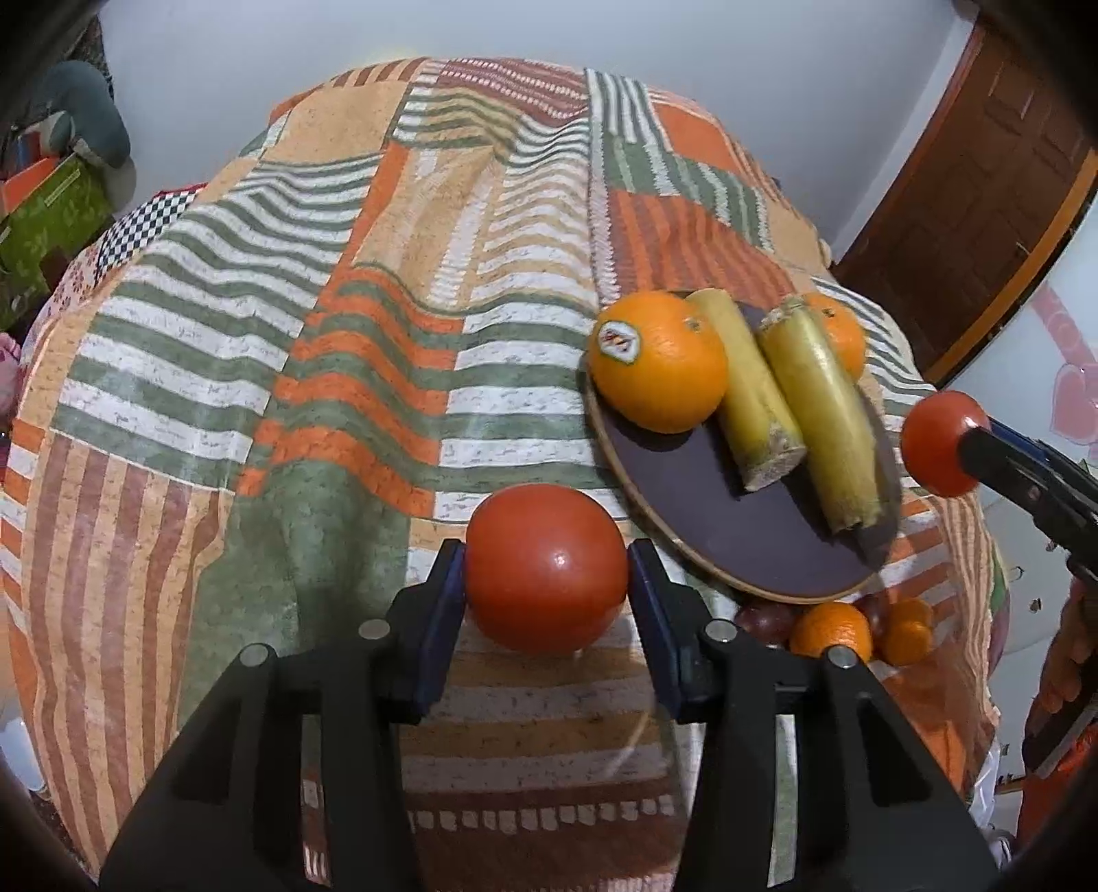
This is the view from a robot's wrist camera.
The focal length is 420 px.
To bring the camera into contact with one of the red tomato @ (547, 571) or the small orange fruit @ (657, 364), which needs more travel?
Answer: The small orange fruit
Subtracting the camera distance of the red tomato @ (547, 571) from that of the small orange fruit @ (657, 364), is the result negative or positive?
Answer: Positive
